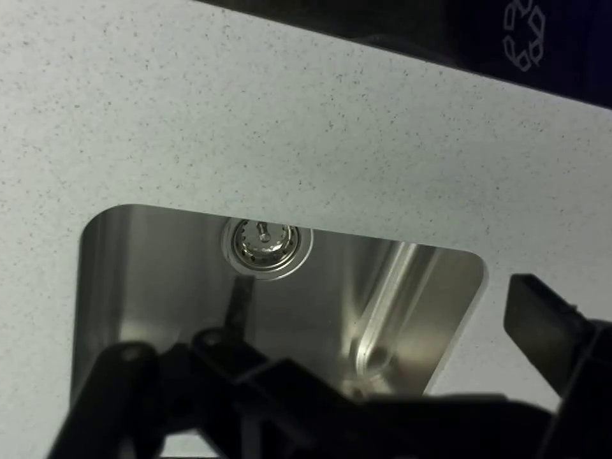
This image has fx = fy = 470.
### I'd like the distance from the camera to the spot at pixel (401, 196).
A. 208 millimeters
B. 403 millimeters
B

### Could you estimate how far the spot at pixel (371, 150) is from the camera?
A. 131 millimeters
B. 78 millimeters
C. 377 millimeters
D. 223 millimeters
C

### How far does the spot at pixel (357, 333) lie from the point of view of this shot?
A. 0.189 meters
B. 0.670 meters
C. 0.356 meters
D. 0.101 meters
B

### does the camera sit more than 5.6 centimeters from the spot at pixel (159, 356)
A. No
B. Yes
B

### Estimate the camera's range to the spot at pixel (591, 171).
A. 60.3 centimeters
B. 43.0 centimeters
B

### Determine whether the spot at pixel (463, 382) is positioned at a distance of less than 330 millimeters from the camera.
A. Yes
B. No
B

